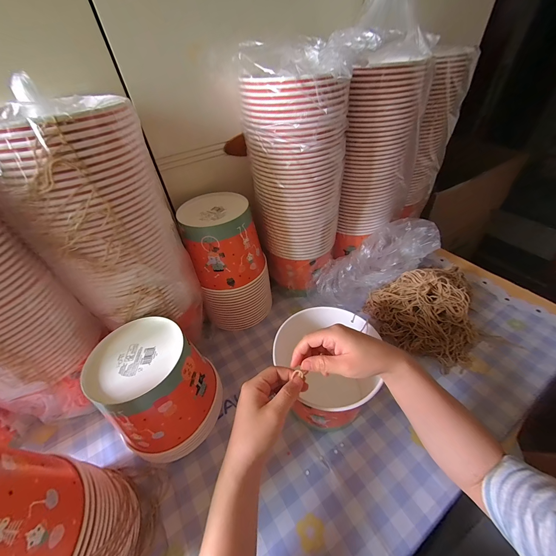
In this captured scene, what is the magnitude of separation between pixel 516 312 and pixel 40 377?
35.13 inches

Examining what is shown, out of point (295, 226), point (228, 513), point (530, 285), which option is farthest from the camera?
point (530, 285)

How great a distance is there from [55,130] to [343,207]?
46.6 cm

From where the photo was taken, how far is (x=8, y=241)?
290 millimetres

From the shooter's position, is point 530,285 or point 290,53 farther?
point 530,285

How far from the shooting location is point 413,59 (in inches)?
15.38

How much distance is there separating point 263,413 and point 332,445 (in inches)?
8.09

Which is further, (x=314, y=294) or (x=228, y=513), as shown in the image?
(x=314, y=294)

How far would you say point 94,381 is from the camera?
33.2 centimetres

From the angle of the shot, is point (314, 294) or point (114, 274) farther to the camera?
point (314, 294)

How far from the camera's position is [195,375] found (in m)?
0.38

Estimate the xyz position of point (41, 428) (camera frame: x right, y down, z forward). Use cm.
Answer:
(-42.5, 27.1, 46.0)

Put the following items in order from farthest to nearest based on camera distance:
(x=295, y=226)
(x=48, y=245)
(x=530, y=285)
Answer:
(x=530, y=285) > (x=295, y=226) > (x=48, y=245)

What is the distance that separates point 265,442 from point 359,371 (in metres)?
0.12

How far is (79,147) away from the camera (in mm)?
257

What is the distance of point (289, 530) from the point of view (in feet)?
1.11

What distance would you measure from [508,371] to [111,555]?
661 millimetres

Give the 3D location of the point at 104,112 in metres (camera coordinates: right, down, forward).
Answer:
(-0.179, -0.171, 0.264)

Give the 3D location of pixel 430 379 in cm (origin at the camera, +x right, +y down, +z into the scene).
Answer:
(18.6, 12.4, 31.3)

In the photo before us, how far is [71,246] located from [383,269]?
56.0 cm

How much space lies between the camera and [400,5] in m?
0.38

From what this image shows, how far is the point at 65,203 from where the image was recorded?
27.4 centimetres

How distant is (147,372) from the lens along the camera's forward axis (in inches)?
13.28
